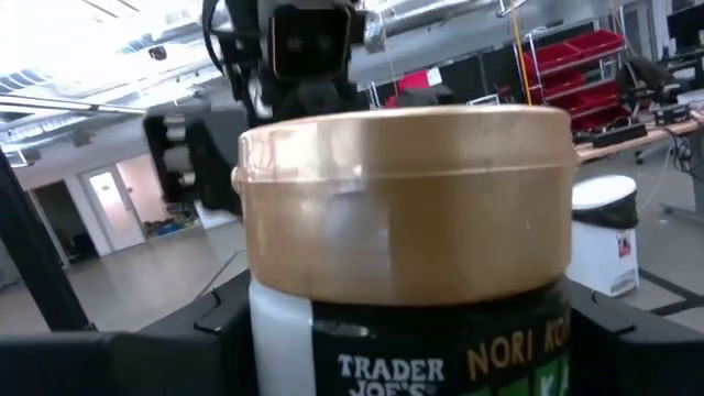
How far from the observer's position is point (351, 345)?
0.058m

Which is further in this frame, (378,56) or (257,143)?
(378,56)

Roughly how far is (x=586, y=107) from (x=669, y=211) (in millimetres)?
1365

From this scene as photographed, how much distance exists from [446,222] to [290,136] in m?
0.029

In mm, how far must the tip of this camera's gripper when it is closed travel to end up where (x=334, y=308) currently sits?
51

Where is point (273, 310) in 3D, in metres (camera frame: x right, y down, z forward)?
(-0.015, 0.020, 0.065)

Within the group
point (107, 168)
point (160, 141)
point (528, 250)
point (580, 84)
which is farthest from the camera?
point (107, 168)

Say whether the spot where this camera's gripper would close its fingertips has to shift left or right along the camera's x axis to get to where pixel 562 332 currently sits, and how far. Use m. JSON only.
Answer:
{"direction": "right", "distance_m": 0.027}

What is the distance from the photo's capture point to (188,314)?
0.211ft

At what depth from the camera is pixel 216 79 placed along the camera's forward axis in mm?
4818

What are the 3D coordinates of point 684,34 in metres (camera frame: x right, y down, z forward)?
(3.640, -1.823, 3.877)

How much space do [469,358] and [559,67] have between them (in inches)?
176.26

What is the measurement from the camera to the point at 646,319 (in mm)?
62

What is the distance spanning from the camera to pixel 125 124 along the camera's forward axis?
472.6 cm

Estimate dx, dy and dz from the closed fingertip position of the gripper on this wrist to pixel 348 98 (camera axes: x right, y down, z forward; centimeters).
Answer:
(-1.4, -8.7, 13.1)

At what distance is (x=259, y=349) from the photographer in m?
0.067

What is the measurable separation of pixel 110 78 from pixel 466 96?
170.20 inches

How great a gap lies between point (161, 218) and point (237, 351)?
18.690ft

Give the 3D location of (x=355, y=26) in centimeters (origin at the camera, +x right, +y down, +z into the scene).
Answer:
(0.2, -11.1, 22.6)

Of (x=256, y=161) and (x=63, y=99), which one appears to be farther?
(x=63, y=99)

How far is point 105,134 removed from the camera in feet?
15.384

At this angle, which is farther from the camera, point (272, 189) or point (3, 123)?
point (3, 123)

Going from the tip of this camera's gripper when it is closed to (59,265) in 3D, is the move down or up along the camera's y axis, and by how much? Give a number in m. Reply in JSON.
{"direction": "down", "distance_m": 0.074}

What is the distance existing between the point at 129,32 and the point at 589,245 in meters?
4.159

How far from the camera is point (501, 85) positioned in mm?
4699

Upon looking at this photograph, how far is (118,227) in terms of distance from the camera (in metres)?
4.889

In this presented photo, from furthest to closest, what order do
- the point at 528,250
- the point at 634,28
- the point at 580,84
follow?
the point at 634,28
the point at 580,84
the point at 528,250
